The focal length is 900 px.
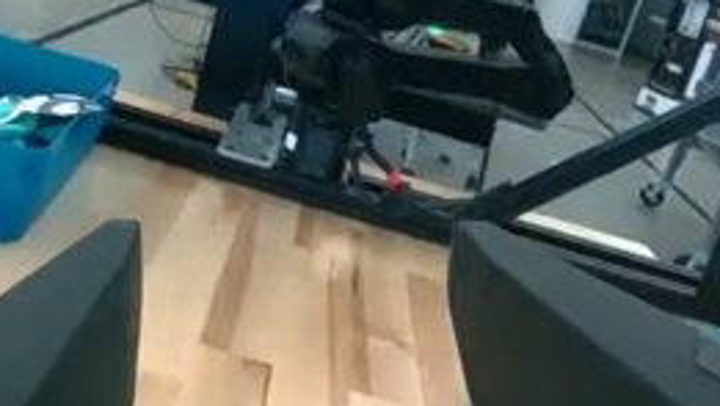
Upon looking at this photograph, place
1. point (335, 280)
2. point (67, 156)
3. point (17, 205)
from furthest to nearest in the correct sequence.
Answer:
point (335, 280), point (67, 156), point (17, 205)

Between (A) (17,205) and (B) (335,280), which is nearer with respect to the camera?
(A) (17,205)

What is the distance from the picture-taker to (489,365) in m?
0.10

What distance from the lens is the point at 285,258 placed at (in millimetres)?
652

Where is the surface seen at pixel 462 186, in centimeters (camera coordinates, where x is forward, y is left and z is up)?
(91.3, -9.6, 1.8)

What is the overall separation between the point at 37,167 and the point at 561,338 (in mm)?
477

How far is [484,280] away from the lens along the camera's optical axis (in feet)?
0.32

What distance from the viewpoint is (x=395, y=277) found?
685 mm

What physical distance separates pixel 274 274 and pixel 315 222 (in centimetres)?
12.4

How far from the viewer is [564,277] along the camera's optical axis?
0.305 ft

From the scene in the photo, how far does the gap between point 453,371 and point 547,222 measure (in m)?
0.34

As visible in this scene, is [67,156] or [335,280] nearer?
[67,156]

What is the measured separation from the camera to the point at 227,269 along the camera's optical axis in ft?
1.99

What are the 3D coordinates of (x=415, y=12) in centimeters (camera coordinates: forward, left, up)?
(76.0, -4.5, 16.1)

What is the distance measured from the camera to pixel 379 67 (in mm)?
748

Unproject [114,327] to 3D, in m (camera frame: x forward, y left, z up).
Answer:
(0.086, 0.024, -0.012)

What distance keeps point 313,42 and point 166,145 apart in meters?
0.15

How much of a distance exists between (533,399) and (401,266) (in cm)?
61.7

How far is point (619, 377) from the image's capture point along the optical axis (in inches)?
2.97

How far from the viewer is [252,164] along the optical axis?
76.6 centimetres

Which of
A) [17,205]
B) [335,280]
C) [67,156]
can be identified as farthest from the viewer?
[335,280]

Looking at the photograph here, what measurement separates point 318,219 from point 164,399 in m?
0.32
